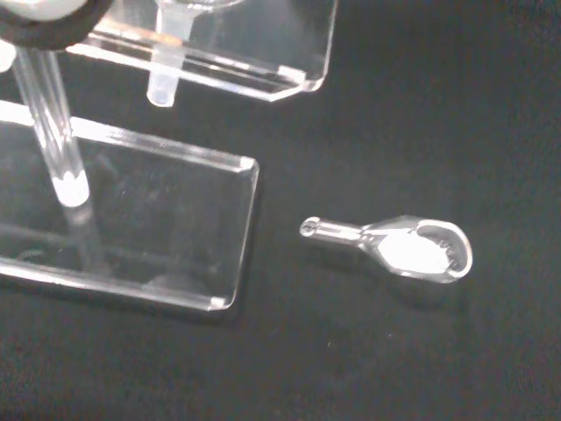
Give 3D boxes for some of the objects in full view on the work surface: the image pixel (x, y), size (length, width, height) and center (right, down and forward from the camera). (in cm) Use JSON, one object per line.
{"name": "glass weighing funnel", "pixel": [434, 251], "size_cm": [10.3, 3.2, 2.4], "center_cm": [6.5, 2.0, 32.4]}

